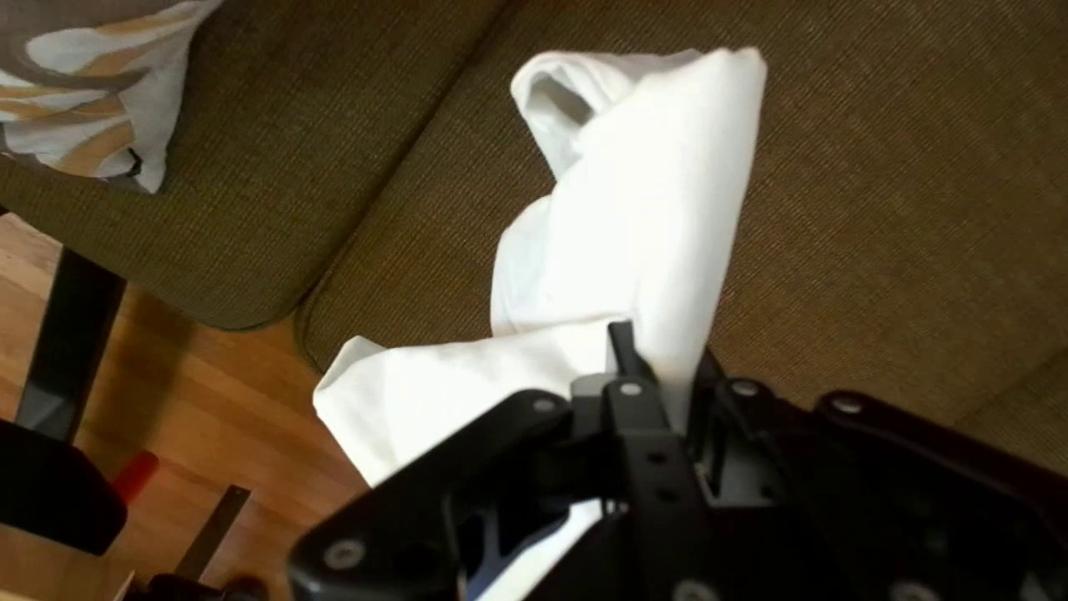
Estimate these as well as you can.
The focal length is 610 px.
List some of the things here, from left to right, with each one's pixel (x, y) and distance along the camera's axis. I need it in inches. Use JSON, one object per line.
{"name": "patterned throw pillow", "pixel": [89, 88], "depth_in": 12.6}
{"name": "red plastic object", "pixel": [134, 477], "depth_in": 42.8}
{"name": "black metal strip", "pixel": [198, 555], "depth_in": 44.6}
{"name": "brown sofa", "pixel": [352, 168], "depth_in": 17.6}

